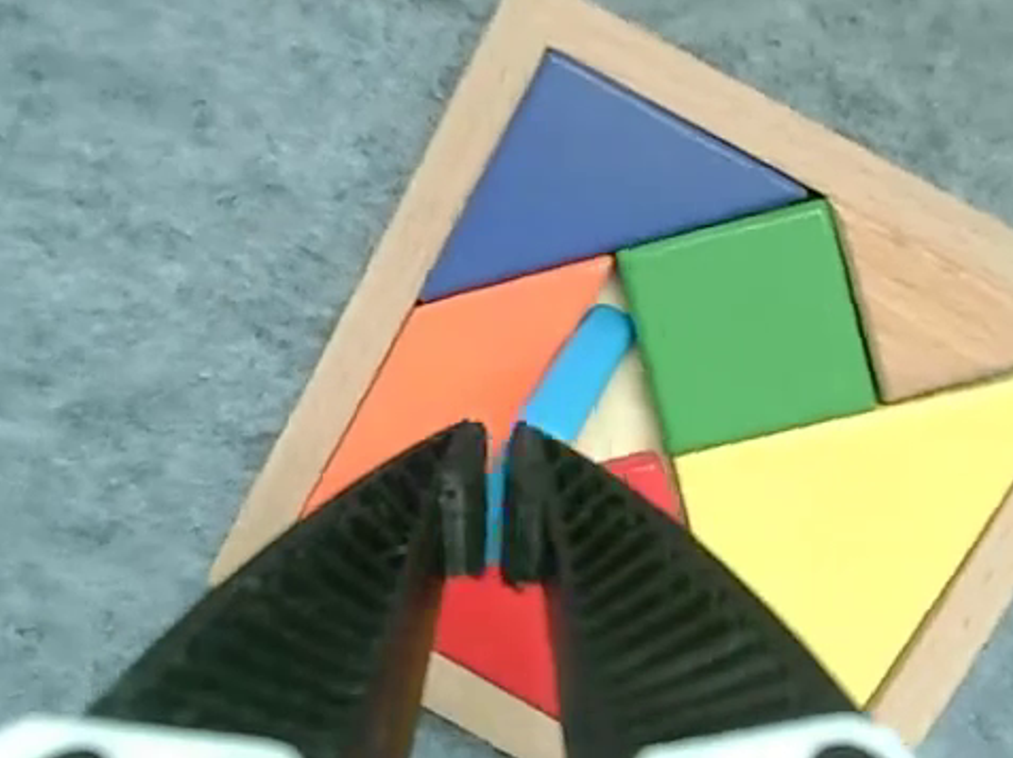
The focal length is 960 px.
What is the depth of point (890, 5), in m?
0.16
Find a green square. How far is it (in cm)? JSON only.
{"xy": [748, 323], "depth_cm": 15.8}
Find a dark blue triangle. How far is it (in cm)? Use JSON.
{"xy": [591, 164], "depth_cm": 16.0}
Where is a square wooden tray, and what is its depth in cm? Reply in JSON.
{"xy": [521, 9], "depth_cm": 16.0}
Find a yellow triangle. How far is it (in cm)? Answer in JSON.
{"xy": [869, 502], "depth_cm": 16.0}
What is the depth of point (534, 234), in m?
0.16
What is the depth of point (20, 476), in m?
0.18
